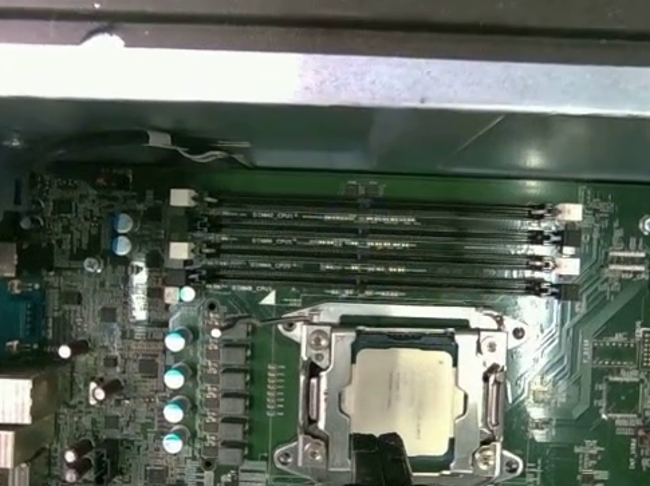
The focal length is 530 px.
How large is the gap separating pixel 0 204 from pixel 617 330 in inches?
9.17

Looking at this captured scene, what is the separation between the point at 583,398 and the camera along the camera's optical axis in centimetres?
21.4

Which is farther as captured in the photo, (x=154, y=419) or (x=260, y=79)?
(x=154, y=419)

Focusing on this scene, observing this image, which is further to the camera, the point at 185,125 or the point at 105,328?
the point at 105,328

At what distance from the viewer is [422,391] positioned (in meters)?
0.208

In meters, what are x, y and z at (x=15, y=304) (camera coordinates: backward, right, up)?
(-0.214, -0.123, -0.025)

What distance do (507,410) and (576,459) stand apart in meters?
0.036

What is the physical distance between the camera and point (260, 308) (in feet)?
0.716

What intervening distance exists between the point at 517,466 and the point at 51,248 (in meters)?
0.212

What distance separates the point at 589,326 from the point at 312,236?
12.0 cm

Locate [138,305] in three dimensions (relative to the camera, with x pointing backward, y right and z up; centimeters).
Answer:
(-22.0, -7.6, -2.6)

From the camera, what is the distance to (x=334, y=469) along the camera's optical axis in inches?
8.26

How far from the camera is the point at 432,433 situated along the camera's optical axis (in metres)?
0.208

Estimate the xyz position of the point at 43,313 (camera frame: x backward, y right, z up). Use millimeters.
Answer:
(-222, -116, -29)

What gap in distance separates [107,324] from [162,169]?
2.67 inches

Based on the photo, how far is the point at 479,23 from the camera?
66 millimetres

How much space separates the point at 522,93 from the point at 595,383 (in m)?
0.187

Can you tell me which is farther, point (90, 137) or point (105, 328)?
point (105, 328)

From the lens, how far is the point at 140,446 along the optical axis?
0.221m

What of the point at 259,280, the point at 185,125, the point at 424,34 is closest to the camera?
the point at 424,34

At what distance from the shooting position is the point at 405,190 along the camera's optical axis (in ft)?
0.701

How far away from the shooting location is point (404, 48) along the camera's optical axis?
0.219ft

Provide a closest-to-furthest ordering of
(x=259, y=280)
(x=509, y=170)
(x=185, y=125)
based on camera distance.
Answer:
1. (x=185, y=125)
2. (x=509, y=170)
3. (x=259, y=280)
